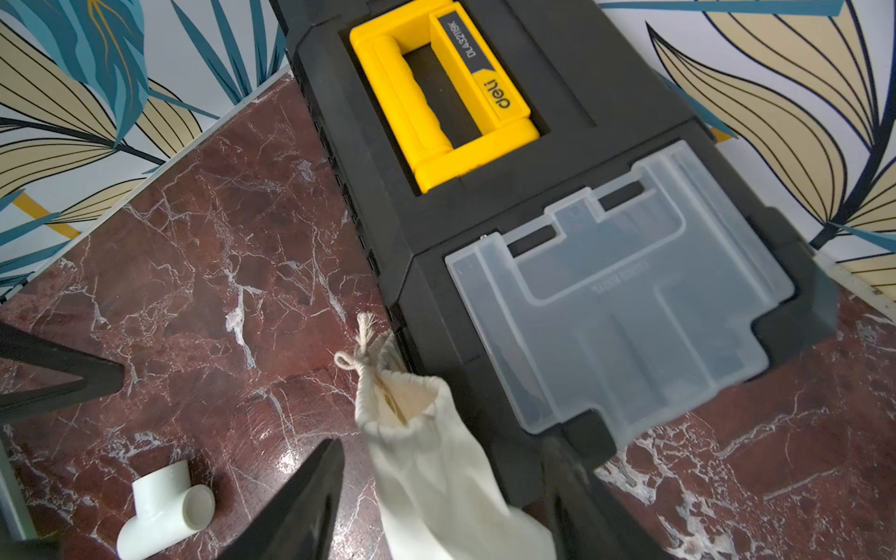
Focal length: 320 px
Compared with the fingertips, the white pipe tee sits off to the side by 235 mm to the left.
To aim the arm at the toolbox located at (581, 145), jog it 70 mm to the right and 72 mm up.
To aim directly at the white pipe tee, the end effector must shift, in its own camera frame, down.
Along the gripper's pointing direction, the toolbox lies ahead of the fingertips by 108 mm.
Projected onto the approach axis, the distance from the fingertips to the white pipe tee comes to 91 mm.
